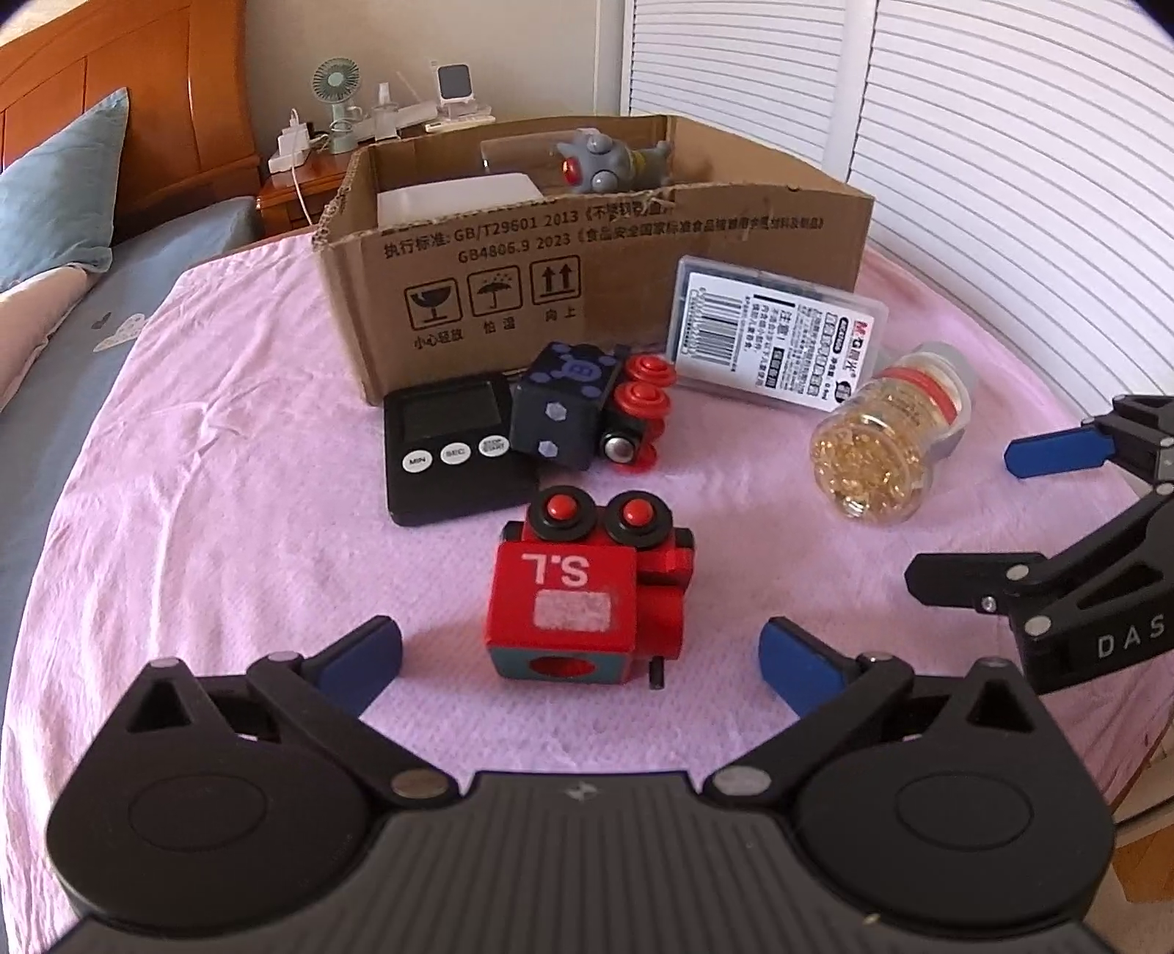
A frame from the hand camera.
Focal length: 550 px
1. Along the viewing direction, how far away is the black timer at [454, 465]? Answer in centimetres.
roughly 18.7 centimetres
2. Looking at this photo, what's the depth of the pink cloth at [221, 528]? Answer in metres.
roughly 0.179 metres
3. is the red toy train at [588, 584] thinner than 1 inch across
no
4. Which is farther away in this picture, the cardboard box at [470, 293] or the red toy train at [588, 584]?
the cardboard box
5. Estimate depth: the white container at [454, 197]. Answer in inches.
roughly 9.6 inches
